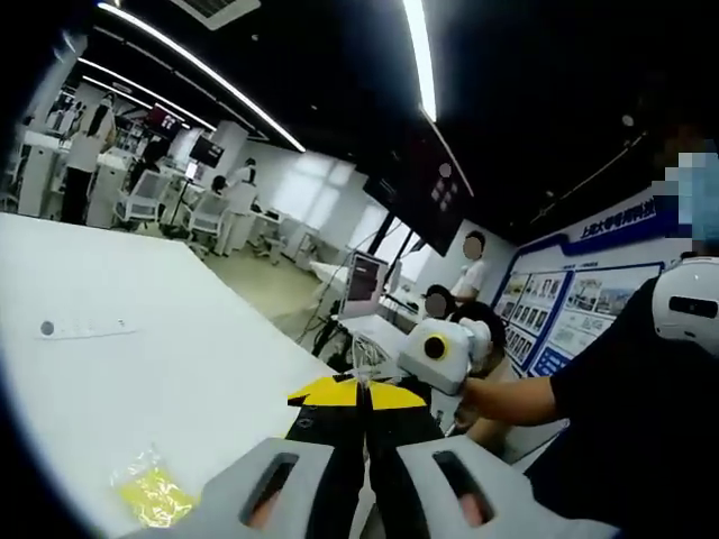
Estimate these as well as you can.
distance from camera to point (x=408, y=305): 1.594 meters
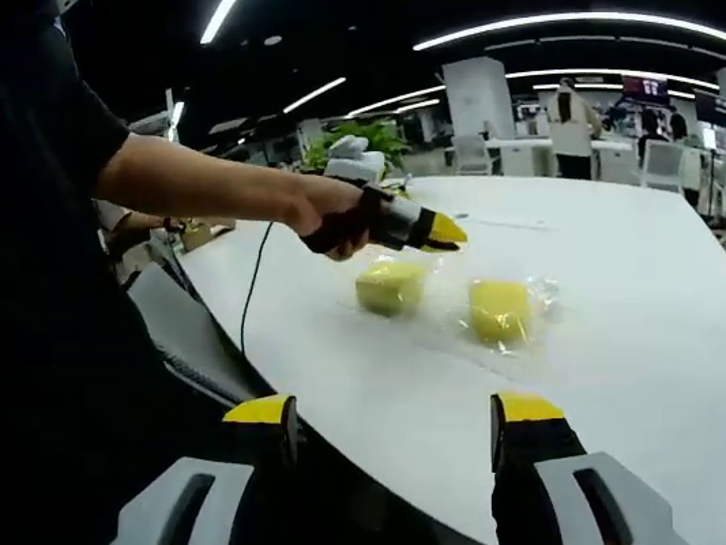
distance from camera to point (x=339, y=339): 0.376 meters
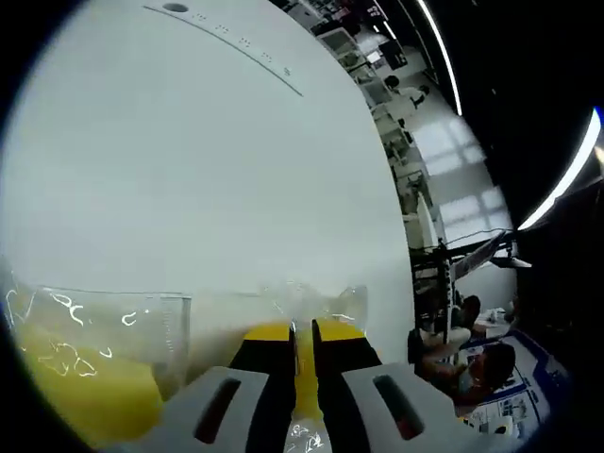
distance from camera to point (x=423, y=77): 3.970 meters
